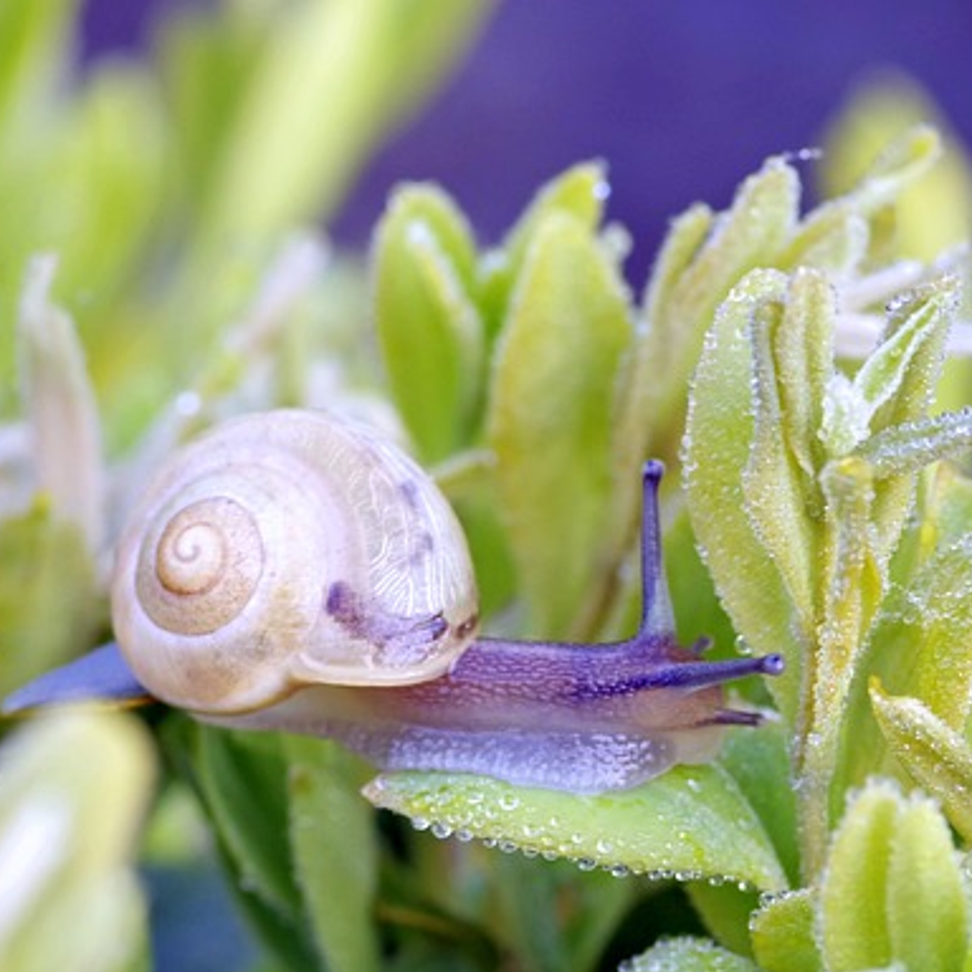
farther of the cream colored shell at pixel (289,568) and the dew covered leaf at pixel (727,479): cream colored shell
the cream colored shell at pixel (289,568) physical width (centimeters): 1.7
